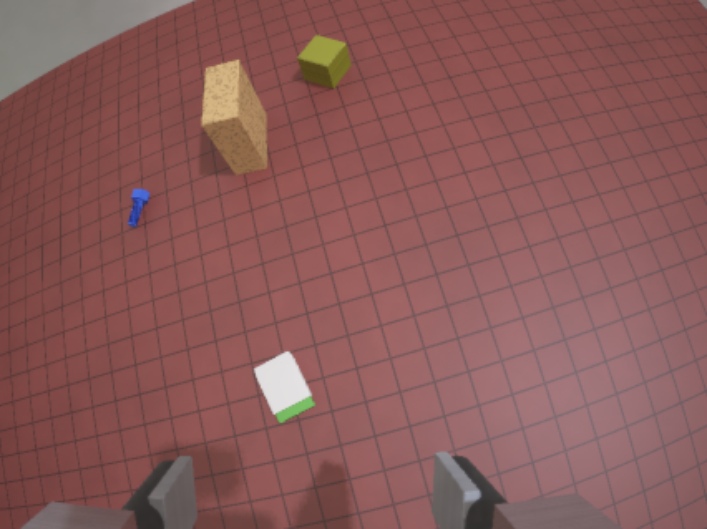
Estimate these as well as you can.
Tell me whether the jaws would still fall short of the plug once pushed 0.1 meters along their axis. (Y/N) Y.
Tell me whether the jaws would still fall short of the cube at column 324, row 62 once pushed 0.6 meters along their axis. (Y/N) N.
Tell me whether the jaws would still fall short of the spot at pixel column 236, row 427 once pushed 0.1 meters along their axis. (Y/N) Y.
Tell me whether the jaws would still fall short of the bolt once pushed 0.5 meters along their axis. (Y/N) N.
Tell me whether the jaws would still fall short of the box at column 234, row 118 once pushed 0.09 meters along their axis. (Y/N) Y.
